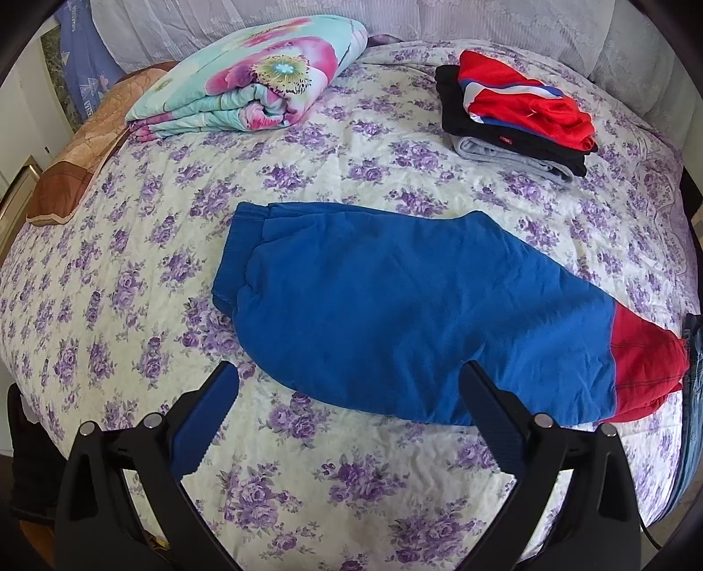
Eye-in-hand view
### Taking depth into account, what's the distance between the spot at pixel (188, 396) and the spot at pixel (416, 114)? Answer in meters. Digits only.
0.489

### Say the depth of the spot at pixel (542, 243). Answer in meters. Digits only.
0.264

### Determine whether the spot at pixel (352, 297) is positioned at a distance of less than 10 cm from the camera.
No

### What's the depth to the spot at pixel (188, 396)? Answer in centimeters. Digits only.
7.8

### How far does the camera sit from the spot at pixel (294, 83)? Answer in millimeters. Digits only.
294

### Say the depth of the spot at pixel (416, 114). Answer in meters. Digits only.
0.384

